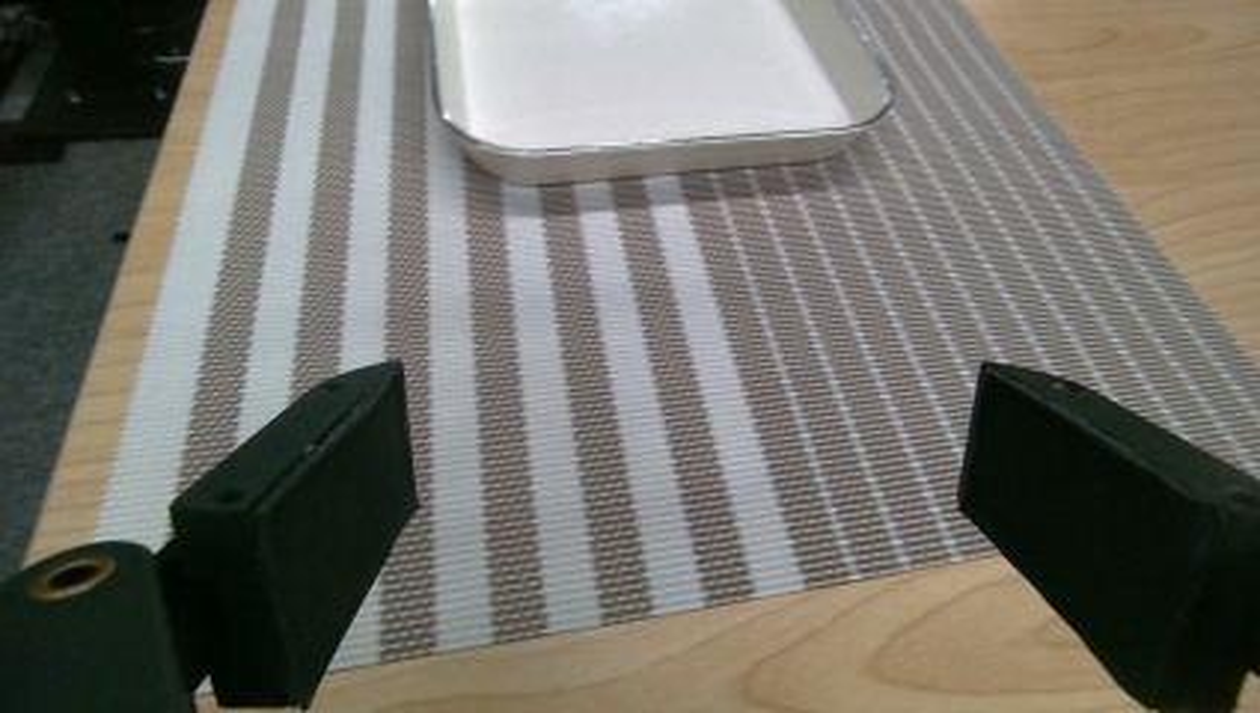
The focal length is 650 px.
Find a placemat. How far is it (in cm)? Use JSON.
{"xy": [693, 346], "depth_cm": 17.4}
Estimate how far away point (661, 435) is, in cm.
15.9
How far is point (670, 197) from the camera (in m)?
0.204
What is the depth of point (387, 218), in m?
0.191
